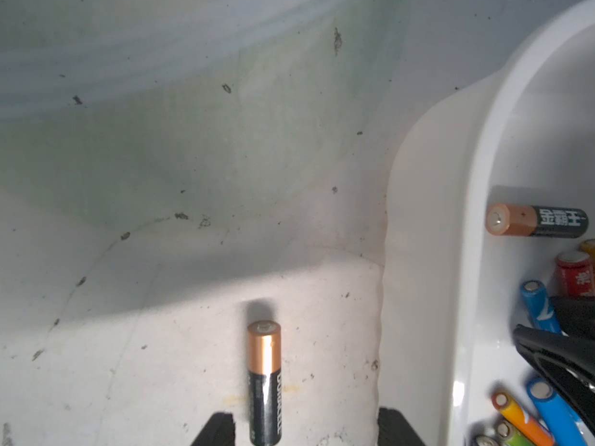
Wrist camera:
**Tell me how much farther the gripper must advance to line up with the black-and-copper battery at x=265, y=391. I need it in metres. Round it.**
Measured along the approach axis, the fingertips are short of the black-and-copper battery at x=265, y=391 by 0.03 metres.

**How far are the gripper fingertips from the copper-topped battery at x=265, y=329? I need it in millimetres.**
Measured at the fingertips, my distance to the copper-topped battery at x=265, y=329 is 42 millimetres.

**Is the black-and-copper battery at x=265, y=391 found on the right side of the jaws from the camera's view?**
No.

